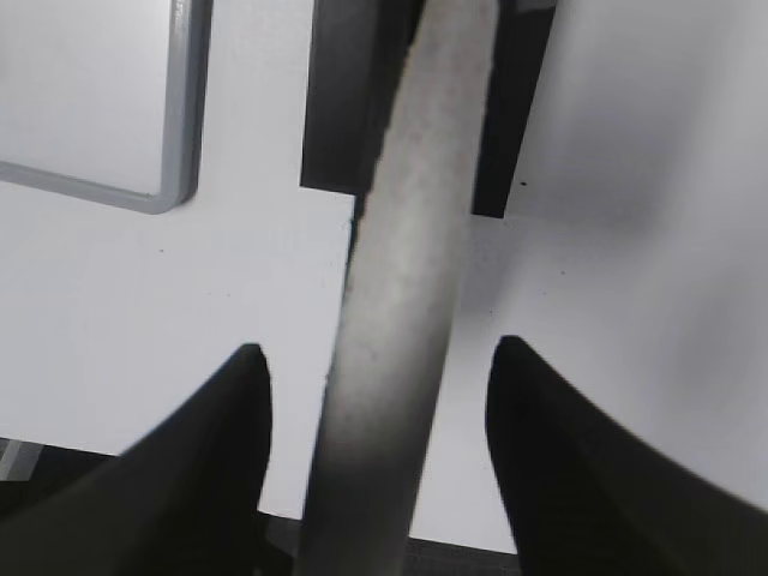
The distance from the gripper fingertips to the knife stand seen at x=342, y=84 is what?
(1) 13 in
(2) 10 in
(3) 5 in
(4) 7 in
(3) 5 in
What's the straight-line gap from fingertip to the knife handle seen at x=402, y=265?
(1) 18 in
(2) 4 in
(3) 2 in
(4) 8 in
(3) 2 in
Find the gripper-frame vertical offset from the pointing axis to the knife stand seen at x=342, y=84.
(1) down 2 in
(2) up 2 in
(2) up 2 in
